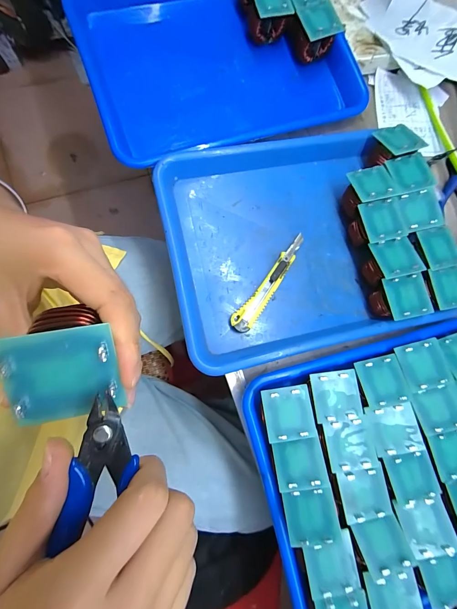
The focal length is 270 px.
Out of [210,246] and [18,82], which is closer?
[210,246]

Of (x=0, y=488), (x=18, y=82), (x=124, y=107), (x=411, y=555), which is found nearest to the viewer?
(x=0, y=488)

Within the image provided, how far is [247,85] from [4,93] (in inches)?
58.44

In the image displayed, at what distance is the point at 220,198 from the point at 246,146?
0.065 metres

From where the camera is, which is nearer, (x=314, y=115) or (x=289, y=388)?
(x=289, y=388)

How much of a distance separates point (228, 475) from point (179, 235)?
1.037 ft

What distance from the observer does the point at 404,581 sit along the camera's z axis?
244 mm

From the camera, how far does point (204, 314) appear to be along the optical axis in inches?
12.24

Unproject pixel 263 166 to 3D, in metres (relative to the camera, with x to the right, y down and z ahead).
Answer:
(0.044, -0.173, 0.340)

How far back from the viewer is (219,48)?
371mm

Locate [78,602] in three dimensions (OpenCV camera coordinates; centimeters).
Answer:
(-4.9, 9.8, 8.9)

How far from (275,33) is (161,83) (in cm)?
17.4

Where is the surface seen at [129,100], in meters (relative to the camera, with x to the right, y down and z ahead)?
(-0.124, -0.254, 0.339)

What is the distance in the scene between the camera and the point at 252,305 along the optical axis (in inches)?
12.10

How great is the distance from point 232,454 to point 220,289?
23.6 cm

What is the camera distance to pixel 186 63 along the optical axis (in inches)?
14.40

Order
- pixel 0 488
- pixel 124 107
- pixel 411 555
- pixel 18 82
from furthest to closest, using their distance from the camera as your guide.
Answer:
1. pixel 18 82
2. pixel 124 107
3. pixel 411 555
4. pixel 0 488

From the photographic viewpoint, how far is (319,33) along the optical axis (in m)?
0.338

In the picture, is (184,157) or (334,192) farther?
(334,192)

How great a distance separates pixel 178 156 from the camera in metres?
0.306

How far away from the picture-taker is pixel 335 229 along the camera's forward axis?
346mm

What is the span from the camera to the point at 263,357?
286 millimetres

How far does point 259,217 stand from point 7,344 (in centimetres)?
28.9
